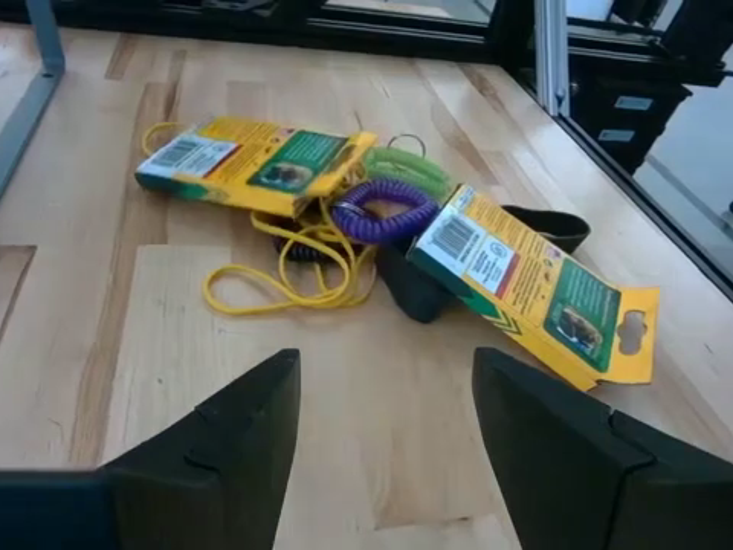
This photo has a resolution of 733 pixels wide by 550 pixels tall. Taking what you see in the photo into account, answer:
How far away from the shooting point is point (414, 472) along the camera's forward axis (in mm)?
175

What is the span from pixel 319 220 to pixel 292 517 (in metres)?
0.142

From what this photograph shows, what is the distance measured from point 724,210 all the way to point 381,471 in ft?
8.180

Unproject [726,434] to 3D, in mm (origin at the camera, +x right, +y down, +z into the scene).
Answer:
(153, 68, 214)

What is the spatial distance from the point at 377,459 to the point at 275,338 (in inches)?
2.58

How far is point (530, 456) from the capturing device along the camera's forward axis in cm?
8.2

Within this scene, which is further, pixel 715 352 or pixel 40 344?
pixel 715 352

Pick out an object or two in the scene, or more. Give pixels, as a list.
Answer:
- purple ring (387, 207)
- green ring (406, 156)

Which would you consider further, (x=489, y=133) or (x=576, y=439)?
(x=489, y=133)

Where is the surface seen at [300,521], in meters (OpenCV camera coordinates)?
(-0.021, 0.079, 0.156)

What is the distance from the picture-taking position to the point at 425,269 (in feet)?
0.715

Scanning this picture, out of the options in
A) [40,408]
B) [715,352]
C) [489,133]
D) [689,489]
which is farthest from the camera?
[489,133]

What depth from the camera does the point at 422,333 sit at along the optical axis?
22.4 cm

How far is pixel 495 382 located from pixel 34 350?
17.4 cm

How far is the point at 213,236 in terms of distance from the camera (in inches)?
9.67

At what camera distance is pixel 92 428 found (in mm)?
164

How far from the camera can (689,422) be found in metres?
0.215

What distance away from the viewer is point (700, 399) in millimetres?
226
